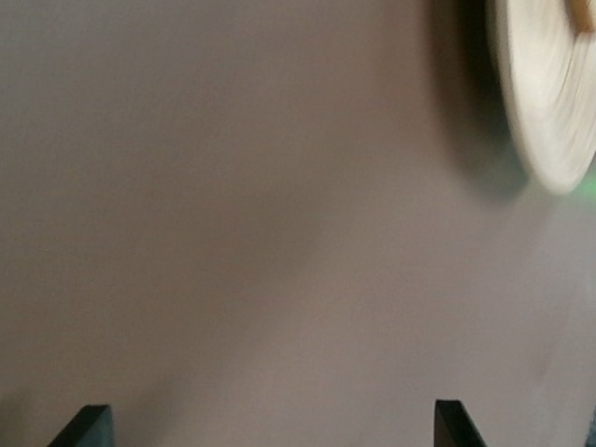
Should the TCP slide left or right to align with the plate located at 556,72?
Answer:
right
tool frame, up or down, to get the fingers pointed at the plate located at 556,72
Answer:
up
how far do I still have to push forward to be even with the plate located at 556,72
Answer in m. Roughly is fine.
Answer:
0.31
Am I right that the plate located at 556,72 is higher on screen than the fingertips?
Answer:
yes
